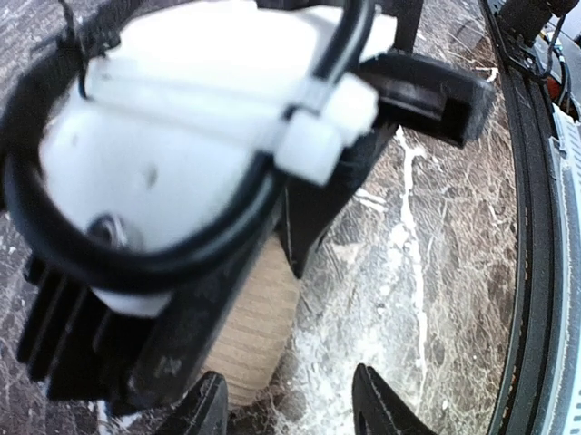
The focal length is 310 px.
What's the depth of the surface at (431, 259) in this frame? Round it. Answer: 17 centimeters
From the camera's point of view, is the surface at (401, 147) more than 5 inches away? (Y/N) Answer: Y
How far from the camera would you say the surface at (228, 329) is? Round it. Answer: 11 centimeters
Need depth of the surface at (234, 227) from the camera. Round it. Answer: 4 centimeters
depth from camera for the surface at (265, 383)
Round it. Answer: 12 centimeters
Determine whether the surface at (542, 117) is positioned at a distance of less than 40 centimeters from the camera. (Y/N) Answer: Y
